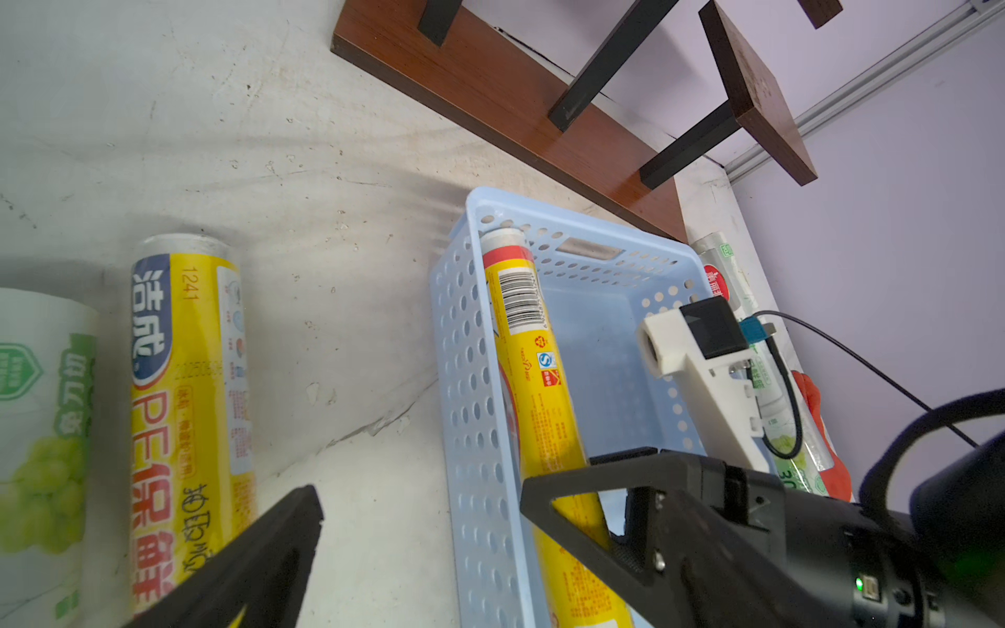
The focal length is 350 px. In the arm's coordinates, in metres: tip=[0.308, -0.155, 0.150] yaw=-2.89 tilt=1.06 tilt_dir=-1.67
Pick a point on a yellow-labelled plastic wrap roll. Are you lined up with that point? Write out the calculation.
Yellow-labelled plastic wrap roll: pixel (584, 603)
Going straight down, the gripper lands at: (368, 512)
Error right in the picture ≈ 0.078 m
Error up in the picture ≈ -0.034 m
Picture right, in the arm's axes = (cos(yaw), sin(yaw)) = (cos(-2.89), sin(-2.89)) = (-0.969, -0.249)
Picture up, in the arm's axes = (-sin(yaw), cos(yaw)) = (0.249, -0.969)
Move = error right × picture right + error up × picture up = 0.078 × (-0.969, -0.249) + (-0.034) × (0.249, -0.969) = (-0.084, 0.014) m
Target = tip + move = (0.308, -0.155) + (-0.084, 0.014) = (0.224, -0.141) m
Length of the move = √((-0.084)² + 0.014²) = 0.085 m
Lined up (within 0.02 m)? 0.085 ≥ 0.02, so no
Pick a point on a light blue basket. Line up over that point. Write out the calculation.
Light blue basket: pixel (602, 295)
Going straight down, the gripper lands at: (368, 512)
Error right in the picture ≈ 0.202 m
Error up in the picture ≈ 0.184 m
Picture right, in the arm's axes = (cos(yaw), sin(yaw)) = (cos(-2.89), sin(-2.89)) = (-0.969, -0.249)
Picture up, in the arm's axes = (-sin(yaw), cos(yaw)) = (0.249, -0.969)
Move = error right × picture right + error up × picture up = 0.202 × (-0.969, -0.249) + 0.184 × (0.249, -0.969) = (-0.150, -0.229) m
Target = tip + move = (0.308, -0.155) + (-0.150, -0.229) = (0.158, -0.384) m
Length of the move = √((-0.150)² + (-0.229)²) = 0.274 m
Lined up already (within 0.02 m)? 0.274 ≥ 0.02, so no
